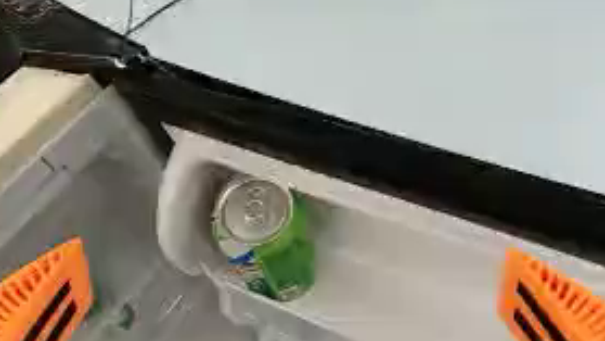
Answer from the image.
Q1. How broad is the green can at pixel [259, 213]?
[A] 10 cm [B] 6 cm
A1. B

